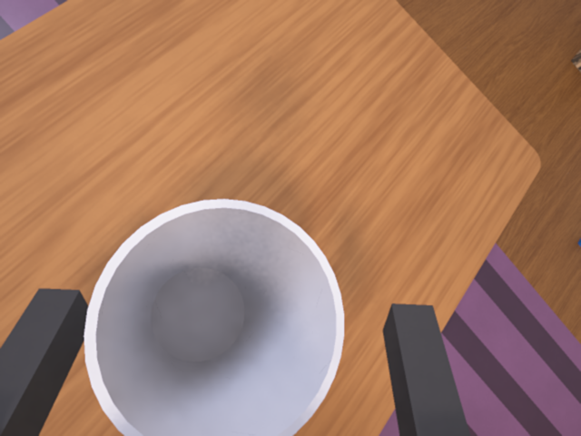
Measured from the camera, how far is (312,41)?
28.9cm

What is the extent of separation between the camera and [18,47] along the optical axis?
0.223m

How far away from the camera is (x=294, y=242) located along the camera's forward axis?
0.472ft

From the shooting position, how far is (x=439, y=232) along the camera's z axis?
290 mm

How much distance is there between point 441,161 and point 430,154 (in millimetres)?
11

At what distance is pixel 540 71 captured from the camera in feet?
5.923

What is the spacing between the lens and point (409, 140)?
0.981 feet

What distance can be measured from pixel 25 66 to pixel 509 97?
6.287 feet

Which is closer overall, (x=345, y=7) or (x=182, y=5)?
(x=182, y=5)

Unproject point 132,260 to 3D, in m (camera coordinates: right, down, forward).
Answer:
(-0.054, 0.014, 0.130)

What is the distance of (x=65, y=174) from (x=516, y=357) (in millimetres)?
336

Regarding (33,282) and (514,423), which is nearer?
(33,282)

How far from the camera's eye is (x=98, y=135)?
0.227 metres

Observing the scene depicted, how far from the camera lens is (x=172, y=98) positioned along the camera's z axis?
0.246 m

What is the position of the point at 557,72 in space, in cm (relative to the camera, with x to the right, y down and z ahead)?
(128.8, -70.2, 184.4)

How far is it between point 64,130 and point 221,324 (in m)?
0.145

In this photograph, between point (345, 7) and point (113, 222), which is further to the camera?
point (345, 7)
